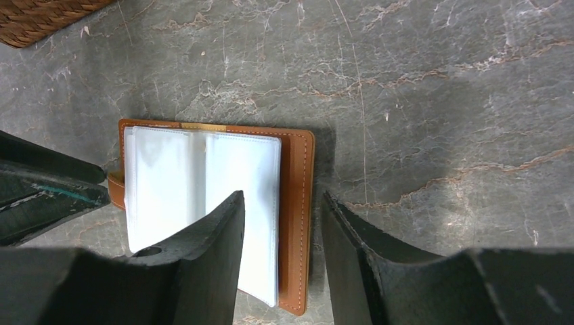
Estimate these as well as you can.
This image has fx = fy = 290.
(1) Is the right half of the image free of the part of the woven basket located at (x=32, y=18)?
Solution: yes
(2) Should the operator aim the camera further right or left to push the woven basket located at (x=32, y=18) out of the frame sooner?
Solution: right
